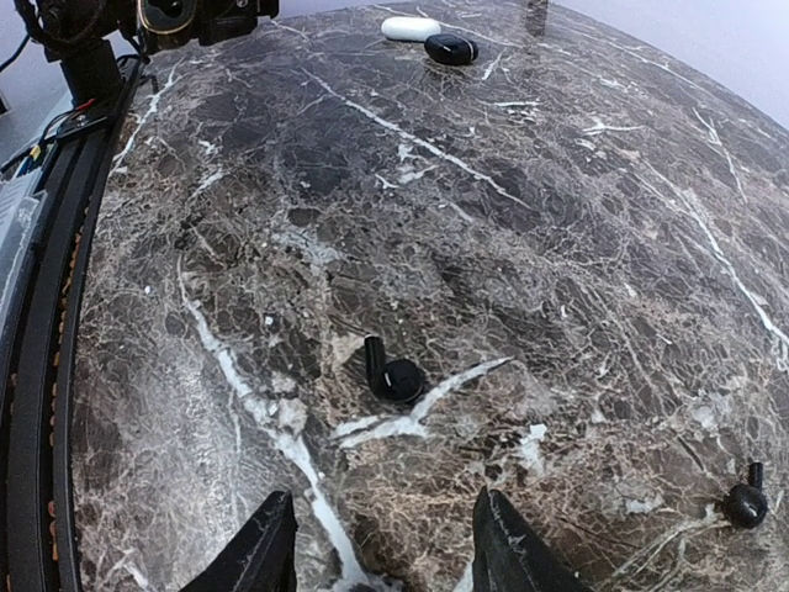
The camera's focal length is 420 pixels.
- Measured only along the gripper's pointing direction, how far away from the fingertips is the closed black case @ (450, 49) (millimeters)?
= 346
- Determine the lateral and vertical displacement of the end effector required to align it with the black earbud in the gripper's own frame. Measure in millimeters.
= 4 right; 3 up
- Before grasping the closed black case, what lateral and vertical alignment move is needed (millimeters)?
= 61 right; 146 up
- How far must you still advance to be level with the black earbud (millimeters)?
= 53
